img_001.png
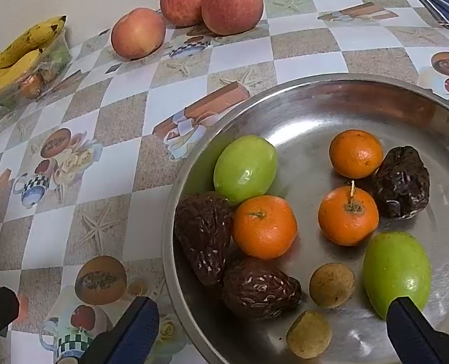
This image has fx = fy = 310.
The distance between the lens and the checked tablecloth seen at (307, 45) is 28.8 cm.
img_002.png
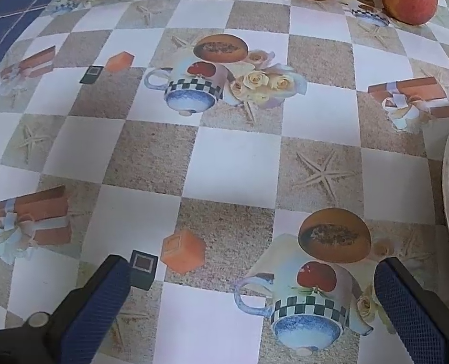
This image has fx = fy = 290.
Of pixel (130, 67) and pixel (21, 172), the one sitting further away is pixel (130, 67).
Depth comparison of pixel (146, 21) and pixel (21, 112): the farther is pixel (146, 21).
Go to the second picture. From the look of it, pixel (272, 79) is 24.8 cm from the camera.
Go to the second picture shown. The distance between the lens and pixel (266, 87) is 24.5 cm.
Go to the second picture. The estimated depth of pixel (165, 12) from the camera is 29.8 cm.
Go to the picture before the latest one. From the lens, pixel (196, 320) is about 15.2 cm away.
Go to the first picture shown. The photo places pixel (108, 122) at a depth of 31.8 cm.
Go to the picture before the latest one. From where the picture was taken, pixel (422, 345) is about 6.7 cm away.
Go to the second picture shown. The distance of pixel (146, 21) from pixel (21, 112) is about 17.2 cm.
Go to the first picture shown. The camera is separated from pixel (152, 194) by 24.9 cm.
